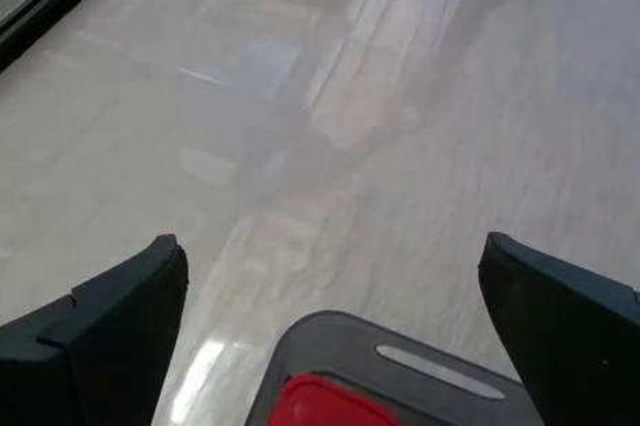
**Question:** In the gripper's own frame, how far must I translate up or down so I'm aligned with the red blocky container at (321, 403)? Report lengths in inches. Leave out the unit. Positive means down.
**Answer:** 3.6

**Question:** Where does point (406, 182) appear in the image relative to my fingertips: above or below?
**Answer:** above

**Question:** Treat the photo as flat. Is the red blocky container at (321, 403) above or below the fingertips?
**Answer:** below

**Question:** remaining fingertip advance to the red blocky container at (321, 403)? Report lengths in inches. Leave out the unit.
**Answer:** 1.7

